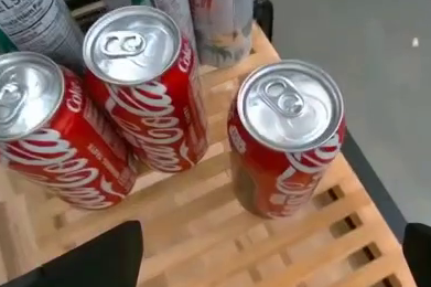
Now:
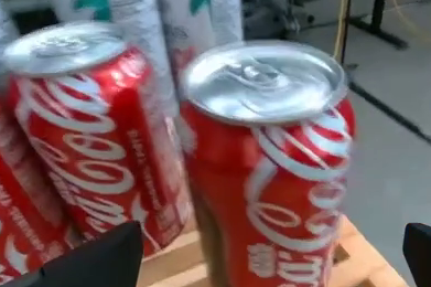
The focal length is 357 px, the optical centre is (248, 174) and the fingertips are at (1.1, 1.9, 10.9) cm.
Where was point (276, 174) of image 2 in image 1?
[295, 172]
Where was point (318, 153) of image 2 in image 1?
[320, 161]
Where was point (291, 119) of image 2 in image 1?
[308, 147]
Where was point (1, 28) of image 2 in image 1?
[55, 4]
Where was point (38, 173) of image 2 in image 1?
[111, 130]
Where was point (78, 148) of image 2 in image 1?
[150, 124]
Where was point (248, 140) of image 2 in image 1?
[282, 158]
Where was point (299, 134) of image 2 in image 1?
[311, 152]
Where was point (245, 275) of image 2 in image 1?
[266, 202]
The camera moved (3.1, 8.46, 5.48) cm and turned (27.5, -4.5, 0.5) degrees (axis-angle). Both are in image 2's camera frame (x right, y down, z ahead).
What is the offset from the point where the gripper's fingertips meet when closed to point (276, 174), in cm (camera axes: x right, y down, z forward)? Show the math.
Match in image 1: (295, 172)
Lens distortion: small
With the camera's turn undone = (295, 172) rotated by (-27.5, 4.5, -0.5) degrees = (333, 358)
Shift in y = 358 - 174 = 184 px
Pixels from centre = 358 - 174 = 184 px
Depth = (focal length · move down - pixels from centre · move ahead) / shift = (357 · 8.46 - 184 · 5.48) / 184 = (3020.22 - 1008.32) / 184 = 2011.9 / 184 = 10.9 cm
Right of the camera = (x - centre x) · depth / focal length = (276 - 248) · 10.9 / 357 = 0.9 cm
Down from the camera = (y - centre y) · depth / focal length = (174 - 174) · 10.9 / 357 = 0.0 cm
Offset = (right, down, depth) - fingertips = (0.9, 0.0, 10.9) - (1.1, 1.9, 10.9) = (-0.2, -1.9, 0.0) cm
Between the fingers? maybe
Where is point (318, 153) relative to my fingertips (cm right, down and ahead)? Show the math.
Match in image 1: (320, 161)
Lens distortion: small
With the camera's turn undone = (320, 161) rotated by (-27.5, 4.5, -0.5) degrees = (360, 345)
Shift in y = 345 - 153 = 192 px
Pixels from centre = 345 - 174 = 171 px
Depth = (focal length · move down - pixels from centre · move ahead) / shift = (357 · 8.46 - 171 · 5.48) / 192 = (3020.22 - 937.08) / 192 = 2083.14 / 192 = 10.8 cm
Right of the camera = (x - centre x) · depth / focal length = (318 - 248) · 10.8 / 357 = 2.1 cm
Down from the camera = (y - centre y) · depth / focal length = (153 - 174) · 10.8 / 357 = -0.6 cm
Offset = (right, down, depth) - fingertips = (2.1, -0.6, 10.8) - (1.1, 1.9, 10.9) = (1.0, -2.5, -0.1) cm
Between the fingers? no
